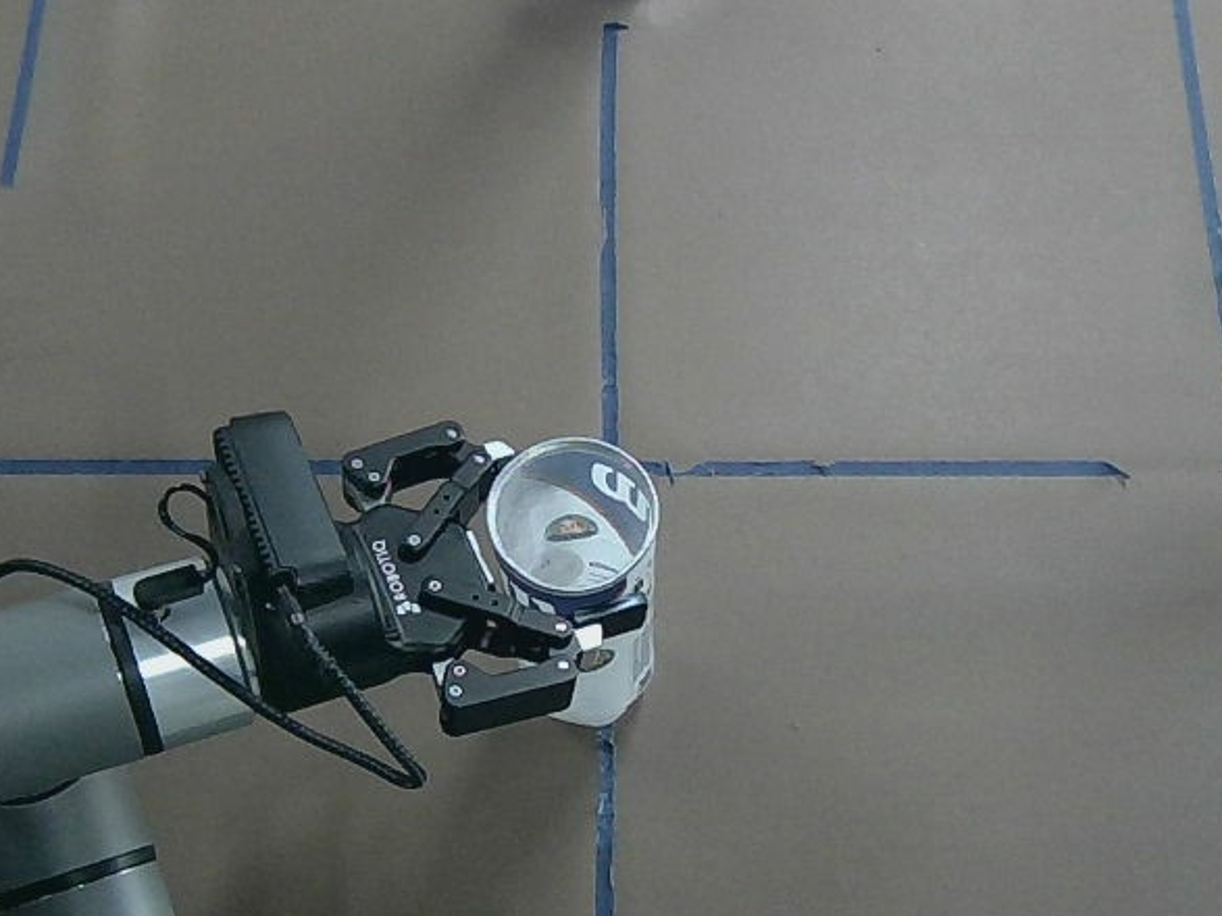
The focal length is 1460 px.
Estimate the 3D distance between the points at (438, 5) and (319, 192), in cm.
17.5
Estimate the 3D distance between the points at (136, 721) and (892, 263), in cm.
58.9
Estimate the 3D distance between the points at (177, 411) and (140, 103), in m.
0.24
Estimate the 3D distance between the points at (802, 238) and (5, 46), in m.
0.57
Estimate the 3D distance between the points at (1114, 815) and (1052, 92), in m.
0.51
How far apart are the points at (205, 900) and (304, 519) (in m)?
0.34
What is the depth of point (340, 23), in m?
1.02
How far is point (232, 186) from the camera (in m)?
0.97
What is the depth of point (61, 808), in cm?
65.2
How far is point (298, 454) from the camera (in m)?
0.56
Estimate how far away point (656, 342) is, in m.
0.93
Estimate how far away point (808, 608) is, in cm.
86.6
